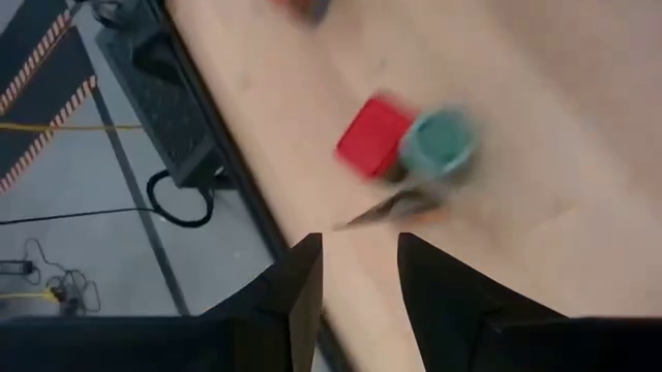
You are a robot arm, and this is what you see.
If a marble started at the green-lidded jar at (437, 147) and rolled straight toward the left edge of the photo, would it cross the photo's centre line? Answer: yes
Which image half, right or left, should the arm drop a lid in so it is on the other side from the green-lidded jar at (437, 147)? Answer: left
